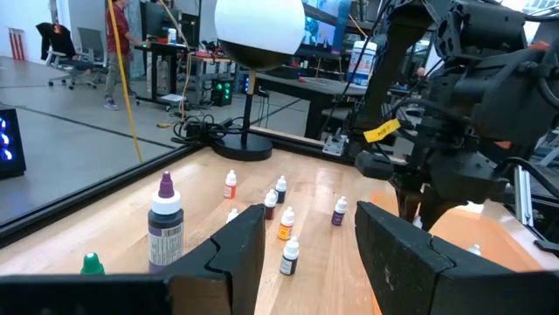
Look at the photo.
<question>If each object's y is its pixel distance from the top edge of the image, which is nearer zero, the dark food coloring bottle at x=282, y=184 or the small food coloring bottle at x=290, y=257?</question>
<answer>the dark food coloring bottle</answer>
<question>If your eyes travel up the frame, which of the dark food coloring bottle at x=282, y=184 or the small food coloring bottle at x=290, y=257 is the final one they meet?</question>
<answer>the dark food coloring bottle</answer>
